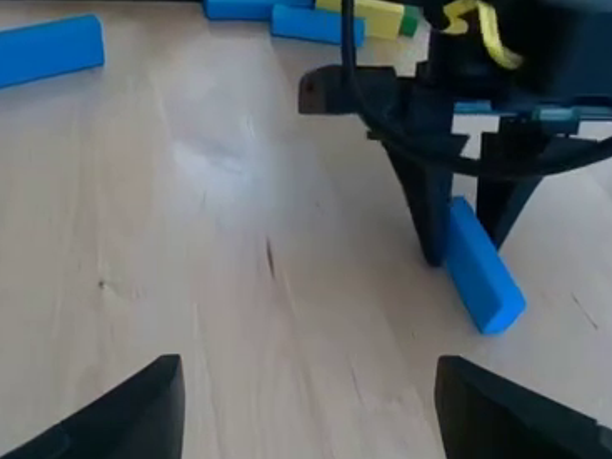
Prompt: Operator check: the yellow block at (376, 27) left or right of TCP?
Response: To line up with the yellow block at (376, 27), the gripper must shift right.

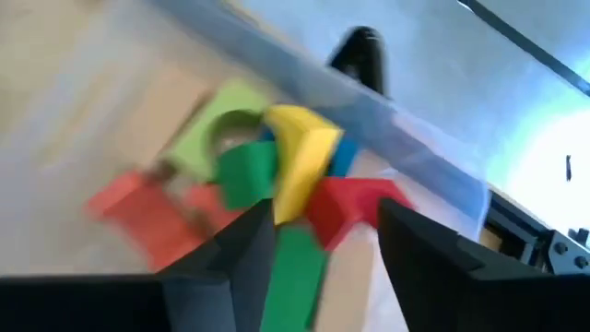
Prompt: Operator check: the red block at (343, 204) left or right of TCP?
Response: To line up with the red block at (343, 204), the gripper must shift right.

